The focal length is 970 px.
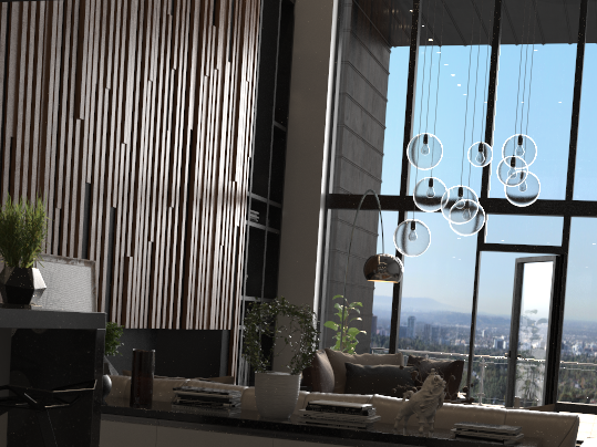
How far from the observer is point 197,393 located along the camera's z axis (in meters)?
4.51

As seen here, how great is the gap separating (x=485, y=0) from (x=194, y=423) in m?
7.30

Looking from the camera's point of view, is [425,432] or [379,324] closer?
[425,432]

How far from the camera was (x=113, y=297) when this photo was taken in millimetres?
6843

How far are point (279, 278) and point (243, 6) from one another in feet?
9.72

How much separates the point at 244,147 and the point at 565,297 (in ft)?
11.8

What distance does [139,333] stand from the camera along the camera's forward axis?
8.20 m

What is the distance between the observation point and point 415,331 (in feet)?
33.8

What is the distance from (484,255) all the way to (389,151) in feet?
57.9

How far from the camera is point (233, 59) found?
8.81m

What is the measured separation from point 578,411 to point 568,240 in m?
1.73

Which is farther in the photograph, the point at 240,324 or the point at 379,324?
the point at 379,324

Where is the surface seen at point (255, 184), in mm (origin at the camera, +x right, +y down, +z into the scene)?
(-444, -392, 10249)

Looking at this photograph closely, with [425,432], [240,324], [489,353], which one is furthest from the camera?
[489,353]

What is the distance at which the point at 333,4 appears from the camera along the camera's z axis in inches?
422

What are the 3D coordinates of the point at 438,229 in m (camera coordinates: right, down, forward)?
(1.48, 0.07, 10.35)

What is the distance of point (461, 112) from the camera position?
10.4 m

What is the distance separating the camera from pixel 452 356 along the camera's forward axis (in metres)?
10.1

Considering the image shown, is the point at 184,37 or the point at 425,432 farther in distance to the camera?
the point at 184,37

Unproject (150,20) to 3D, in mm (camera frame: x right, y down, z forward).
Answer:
(-1062, -1437, 7300)

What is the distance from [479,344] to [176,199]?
20891 millimetres

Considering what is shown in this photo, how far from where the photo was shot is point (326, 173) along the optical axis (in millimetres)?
10671

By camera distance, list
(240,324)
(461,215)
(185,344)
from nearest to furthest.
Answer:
1. (461,215)
2. (185,344)
3. (240,324)
